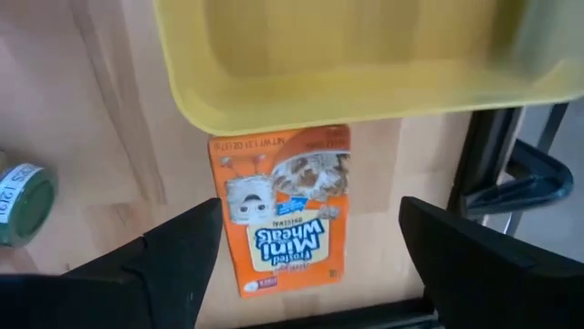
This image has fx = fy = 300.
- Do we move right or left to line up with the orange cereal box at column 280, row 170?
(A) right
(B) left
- B
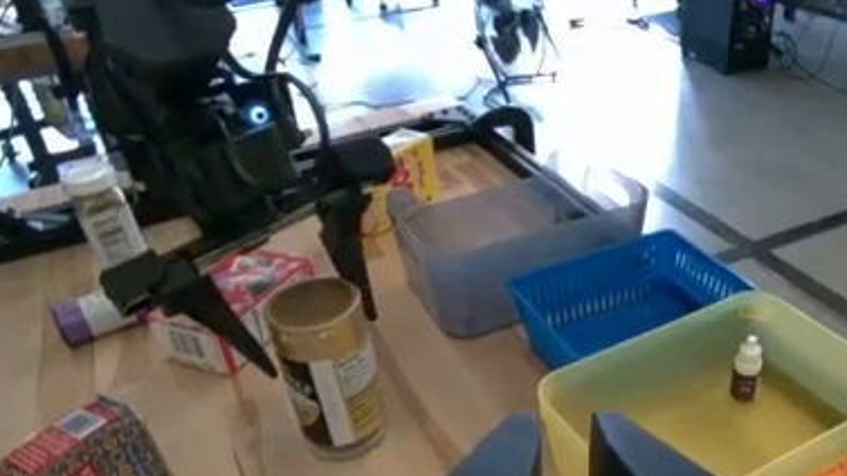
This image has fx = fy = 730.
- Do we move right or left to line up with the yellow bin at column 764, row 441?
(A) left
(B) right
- B
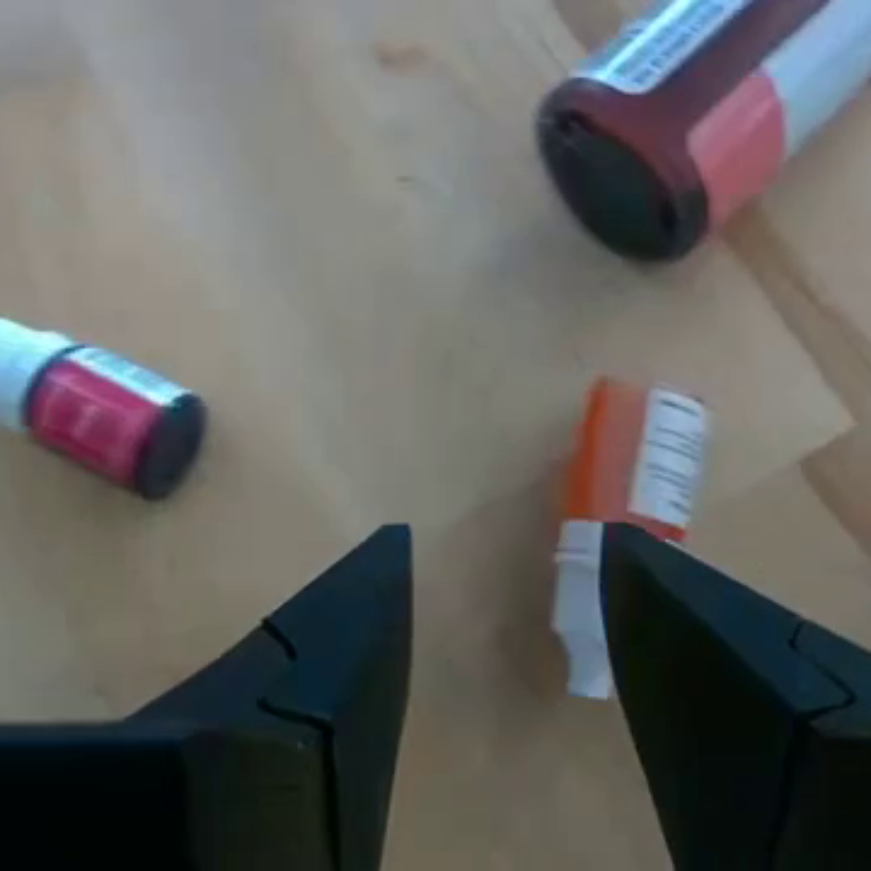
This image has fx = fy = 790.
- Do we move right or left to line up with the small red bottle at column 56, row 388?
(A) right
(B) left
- B
